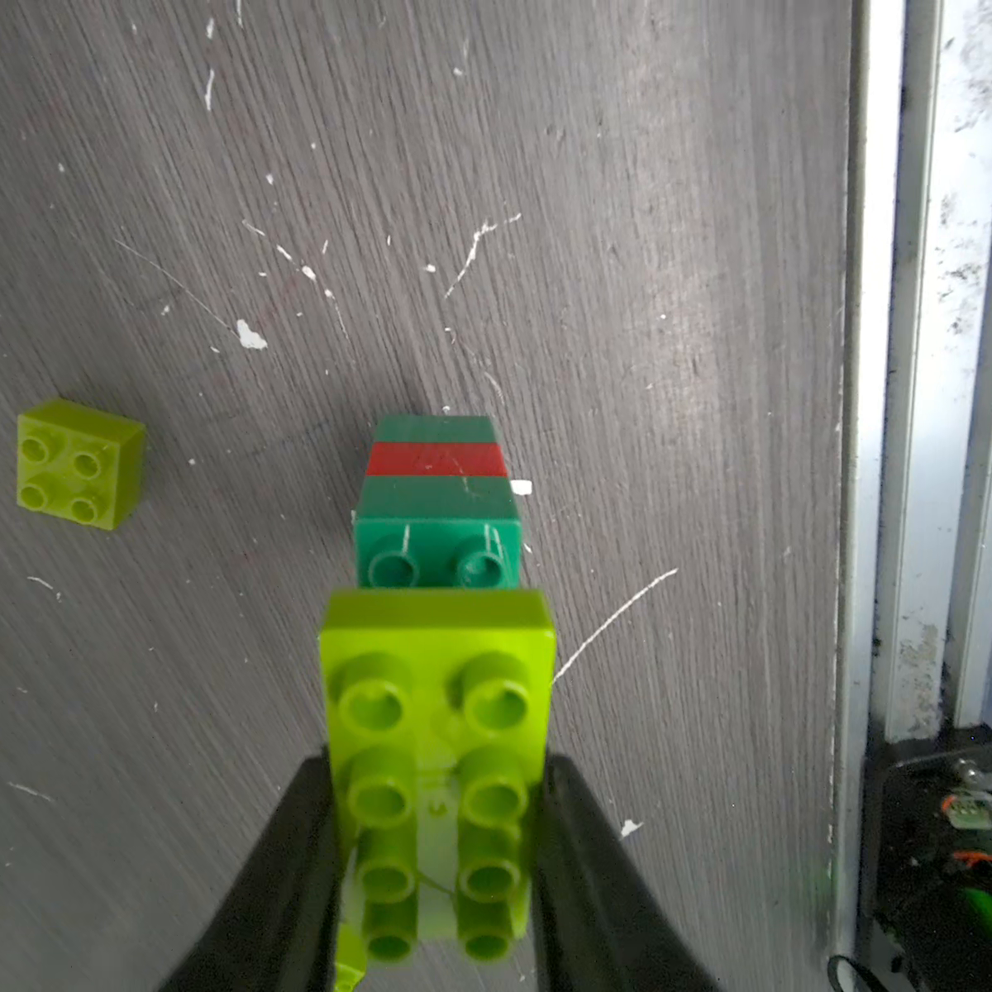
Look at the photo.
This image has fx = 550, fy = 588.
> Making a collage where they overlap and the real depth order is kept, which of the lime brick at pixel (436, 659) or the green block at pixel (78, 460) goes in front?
the lime brick
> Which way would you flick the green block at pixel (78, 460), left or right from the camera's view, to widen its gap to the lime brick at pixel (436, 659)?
left
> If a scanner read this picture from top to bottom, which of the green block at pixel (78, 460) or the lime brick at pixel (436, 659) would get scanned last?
the lime brick
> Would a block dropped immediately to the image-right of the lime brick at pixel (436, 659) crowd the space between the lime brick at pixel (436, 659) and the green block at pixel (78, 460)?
no
